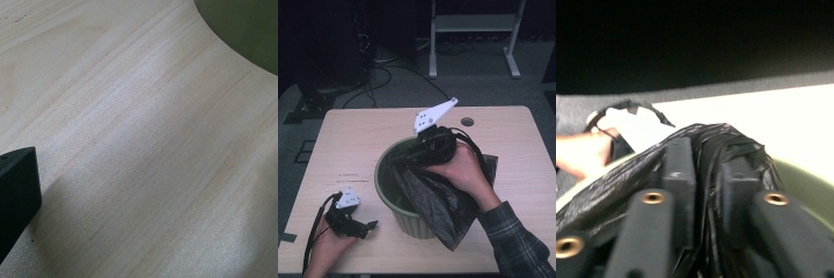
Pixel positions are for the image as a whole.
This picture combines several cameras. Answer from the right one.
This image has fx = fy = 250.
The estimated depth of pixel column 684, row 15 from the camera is 1.05 m.
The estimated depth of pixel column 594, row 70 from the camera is 1.20 m.
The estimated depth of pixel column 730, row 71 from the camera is 1.31 m.
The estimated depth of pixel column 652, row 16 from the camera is 1.04 m.
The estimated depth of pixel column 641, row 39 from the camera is 1.11 m.
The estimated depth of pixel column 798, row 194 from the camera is 0.17 m.
